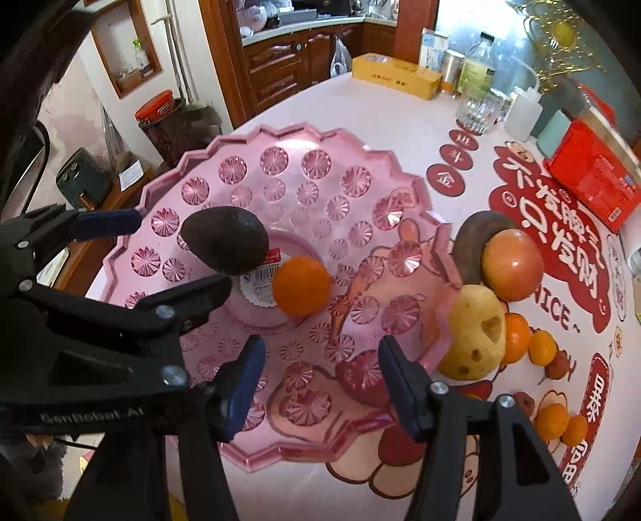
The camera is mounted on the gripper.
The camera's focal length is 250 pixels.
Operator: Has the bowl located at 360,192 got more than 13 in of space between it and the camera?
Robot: nope
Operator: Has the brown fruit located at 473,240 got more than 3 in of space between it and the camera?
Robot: yep
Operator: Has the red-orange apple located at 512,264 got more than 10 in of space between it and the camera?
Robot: nope
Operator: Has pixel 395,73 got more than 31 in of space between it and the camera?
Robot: nope
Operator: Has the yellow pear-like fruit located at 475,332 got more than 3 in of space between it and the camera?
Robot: yep
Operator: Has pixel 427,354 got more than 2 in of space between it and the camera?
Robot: yep
